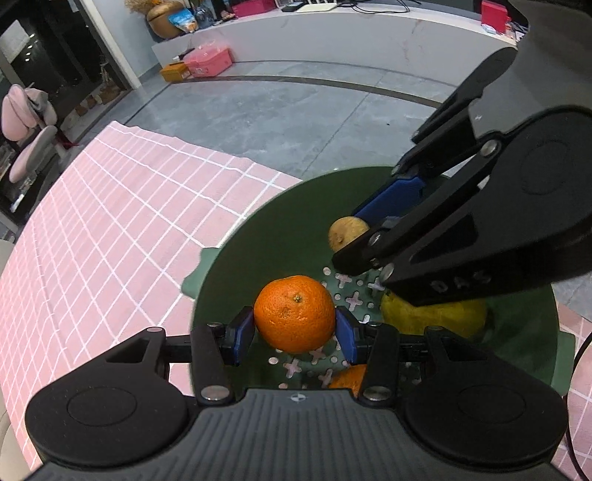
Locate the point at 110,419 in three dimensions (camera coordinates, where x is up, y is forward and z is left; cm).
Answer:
(-3.8, 4.3, 4.2)

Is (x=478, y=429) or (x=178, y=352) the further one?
(x=178, y=352)

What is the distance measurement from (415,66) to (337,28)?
1.324ft

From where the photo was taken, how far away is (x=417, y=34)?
31.87 inches

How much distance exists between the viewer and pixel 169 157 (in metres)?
0.346

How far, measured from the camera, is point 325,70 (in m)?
1.150

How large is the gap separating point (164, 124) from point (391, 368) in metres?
1.588

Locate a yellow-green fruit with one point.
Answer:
[437, 320]

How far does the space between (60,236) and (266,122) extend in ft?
2.843

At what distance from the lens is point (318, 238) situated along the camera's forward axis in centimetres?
16.4

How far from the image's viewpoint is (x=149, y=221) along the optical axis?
11.34 inches

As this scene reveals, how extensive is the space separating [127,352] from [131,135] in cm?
51.7

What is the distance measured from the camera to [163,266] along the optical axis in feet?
0.820

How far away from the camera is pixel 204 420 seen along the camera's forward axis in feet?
0.164

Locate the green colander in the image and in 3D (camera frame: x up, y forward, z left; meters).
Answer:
(258, 236), at (0.006, 0.146, 0.021)

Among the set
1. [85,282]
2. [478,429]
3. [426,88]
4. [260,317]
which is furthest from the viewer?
[426,88]

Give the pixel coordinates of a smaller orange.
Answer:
[350, 379]

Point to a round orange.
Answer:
[295, 314]

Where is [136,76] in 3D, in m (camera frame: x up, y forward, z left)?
(1.590, 1.871, 1.490)

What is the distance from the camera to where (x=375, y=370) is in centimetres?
7.1

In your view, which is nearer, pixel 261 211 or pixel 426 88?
pixel 261 211
